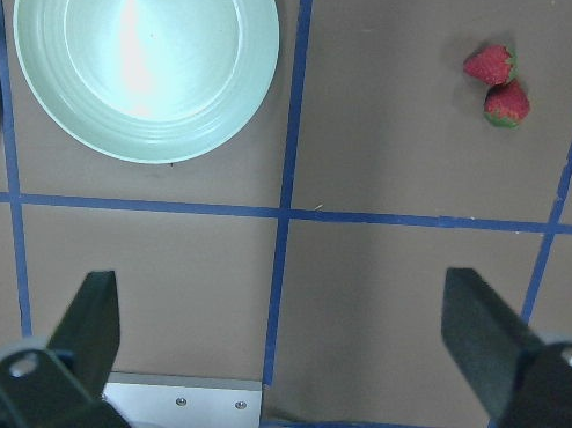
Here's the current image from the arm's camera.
**I need to know whether the strawberry at column 492, row 66 is less than 200 mm from the hand's fingertips.**
Nope.

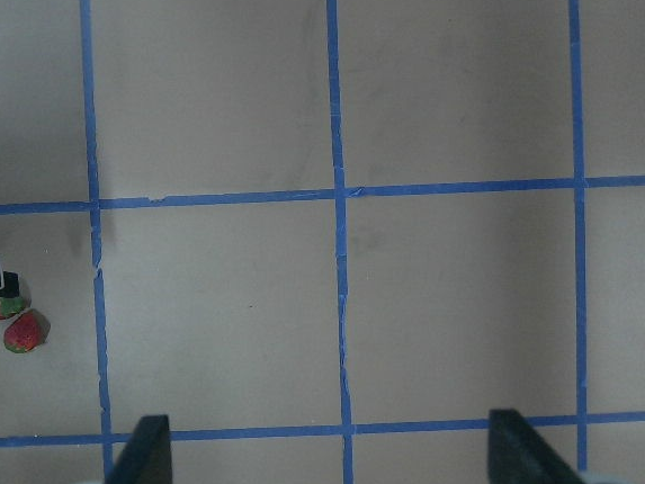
**I need to know whether the strawberry at column 23, row 335 is less than 200 mm from the hand's fingertips.**
Nope.

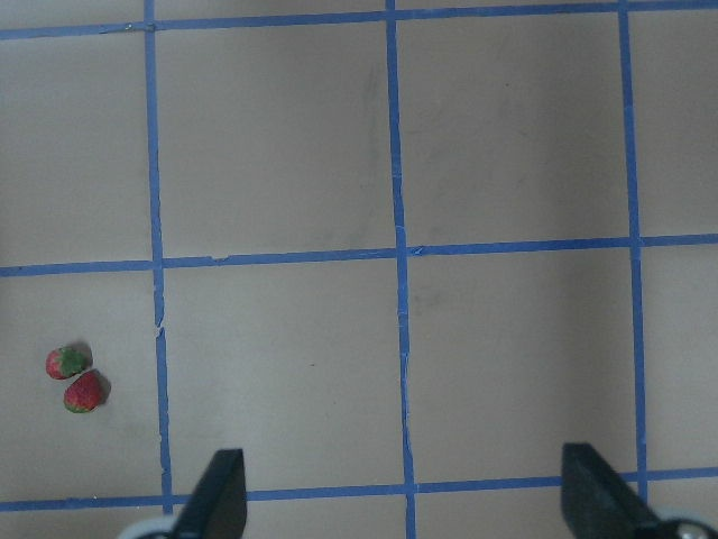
**I need to know whether the strawberry at column 65, row 362 is less than 890 mm from the hand's fingertips.**
Yep.

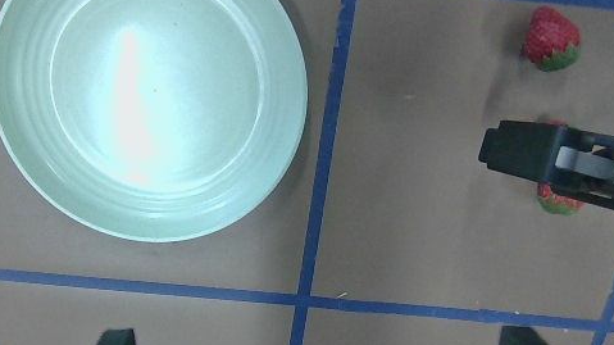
**I need to know whether the strawberry at column 554, row 39 is less than 500 mm from the hand's fingertips.**
Yep.

